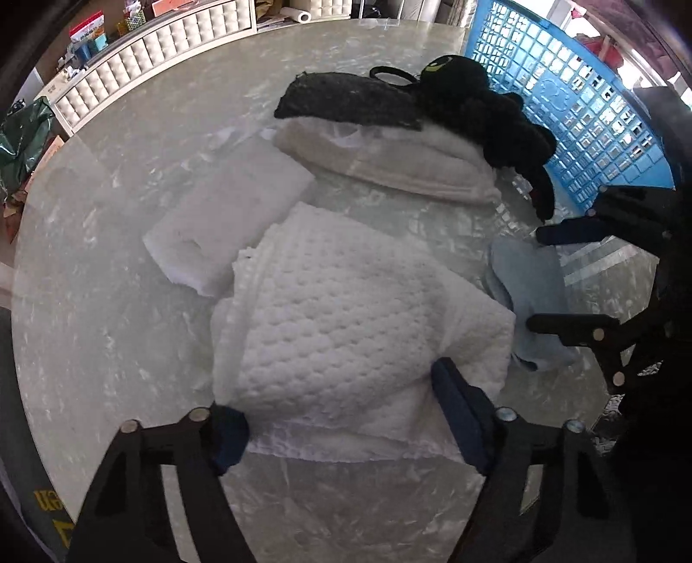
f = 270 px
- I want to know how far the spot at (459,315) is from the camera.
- 10.7 centimeters.
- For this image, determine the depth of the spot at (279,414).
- 7.8 centimeters.
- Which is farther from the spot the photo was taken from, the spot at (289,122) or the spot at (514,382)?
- The spot at (289,122).
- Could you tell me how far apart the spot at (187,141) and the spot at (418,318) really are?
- 17.4 centimeters.
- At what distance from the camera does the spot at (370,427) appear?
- 8.9 centimeters.
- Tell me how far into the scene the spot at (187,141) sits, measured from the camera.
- 13.0 centimeters.
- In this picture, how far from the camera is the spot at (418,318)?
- 10.0 centimeters.
